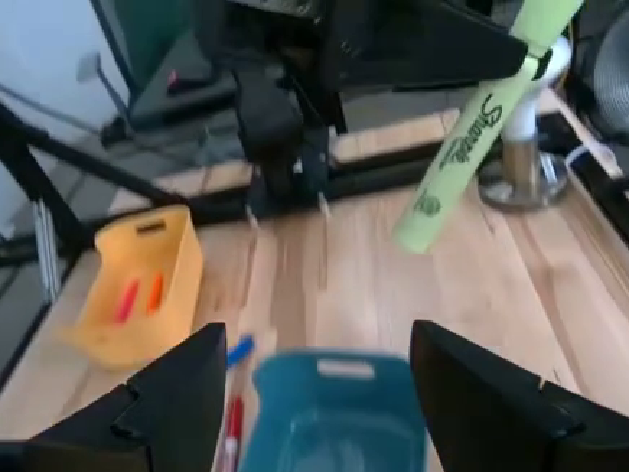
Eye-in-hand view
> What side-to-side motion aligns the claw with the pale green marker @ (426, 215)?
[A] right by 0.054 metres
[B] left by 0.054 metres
A
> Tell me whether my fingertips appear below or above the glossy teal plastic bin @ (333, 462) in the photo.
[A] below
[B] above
B
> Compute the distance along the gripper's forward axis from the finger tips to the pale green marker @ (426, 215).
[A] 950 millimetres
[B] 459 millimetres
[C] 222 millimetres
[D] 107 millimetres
D
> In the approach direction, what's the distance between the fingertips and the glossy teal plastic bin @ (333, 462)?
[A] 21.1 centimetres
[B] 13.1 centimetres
A
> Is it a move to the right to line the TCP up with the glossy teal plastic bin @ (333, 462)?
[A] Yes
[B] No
A
